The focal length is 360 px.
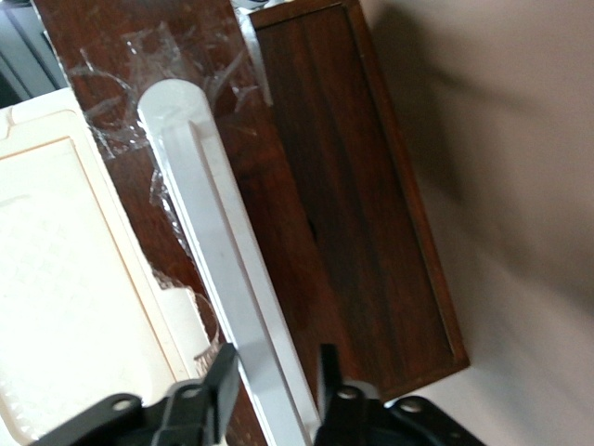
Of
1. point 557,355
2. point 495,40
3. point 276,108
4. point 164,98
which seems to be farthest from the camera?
point 276,108

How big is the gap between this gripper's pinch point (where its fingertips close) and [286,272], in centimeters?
3.7

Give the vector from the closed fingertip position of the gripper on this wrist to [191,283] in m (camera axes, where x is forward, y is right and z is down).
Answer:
(0.020, -0.043, -0.024)

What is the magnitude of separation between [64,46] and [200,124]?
0.251 ft

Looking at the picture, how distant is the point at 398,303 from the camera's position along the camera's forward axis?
1.085 feet

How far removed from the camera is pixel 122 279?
32.8 cm

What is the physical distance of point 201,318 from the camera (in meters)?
0.19

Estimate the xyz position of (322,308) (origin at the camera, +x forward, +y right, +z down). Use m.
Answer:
(0.191, 0.012, 0.042)

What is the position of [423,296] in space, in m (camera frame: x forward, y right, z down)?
(0.332, 0.115, 0.064)

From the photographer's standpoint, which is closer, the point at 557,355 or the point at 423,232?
the point at 557,355

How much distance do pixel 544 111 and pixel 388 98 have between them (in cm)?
15.8

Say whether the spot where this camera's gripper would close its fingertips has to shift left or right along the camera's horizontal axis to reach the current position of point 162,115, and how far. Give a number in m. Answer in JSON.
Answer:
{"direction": "left", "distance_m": 0.042}

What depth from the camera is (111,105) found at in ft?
0.54

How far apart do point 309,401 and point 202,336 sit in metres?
0.08

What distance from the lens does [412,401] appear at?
0.11 metres

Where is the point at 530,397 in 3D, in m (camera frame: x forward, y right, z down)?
(0.256, 0.165, 0.121)

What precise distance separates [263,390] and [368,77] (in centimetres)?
25.8

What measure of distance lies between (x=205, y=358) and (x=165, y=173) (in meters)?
0.11

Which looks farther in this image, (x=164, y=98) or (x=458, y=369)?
(x=458, y=369)

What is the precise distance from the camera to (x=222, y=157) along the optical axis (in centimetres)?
14.7

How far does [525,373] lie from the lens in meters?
0.25

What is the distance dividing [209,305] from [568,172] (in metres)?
0.18

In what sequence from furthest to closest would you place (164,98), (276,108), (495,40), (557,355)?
1. (276,108)
2. (557,355)
3. (495,40)
4. (164,98)

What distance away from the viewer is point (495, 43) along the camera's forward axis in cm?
17.0

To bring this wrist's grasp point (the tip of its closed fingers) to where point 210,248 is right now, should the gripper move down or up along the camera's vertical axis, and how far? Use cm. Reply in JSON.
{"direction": "up", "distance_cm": 4.4}

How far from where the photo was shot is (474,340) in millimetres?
310

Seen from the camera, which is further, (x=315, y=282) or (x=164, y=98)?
(x=315, y=282)
